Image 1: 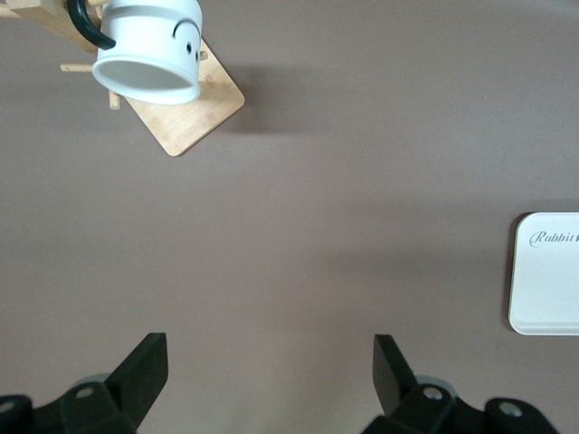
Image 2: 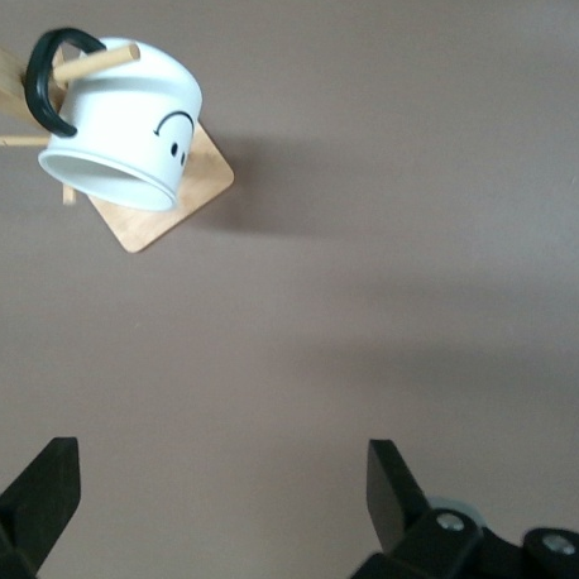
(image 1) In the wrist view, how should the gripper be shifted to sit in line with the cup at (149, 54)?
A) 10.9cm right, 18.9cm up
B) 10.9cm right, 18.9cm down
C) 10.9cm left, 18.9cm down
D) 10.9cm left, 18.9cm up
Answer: D
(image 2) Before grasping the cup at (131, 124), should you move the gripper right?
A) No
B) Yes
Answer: A
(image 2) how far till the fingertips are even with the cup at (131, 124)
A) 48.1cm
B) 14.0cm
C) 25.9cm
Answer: B
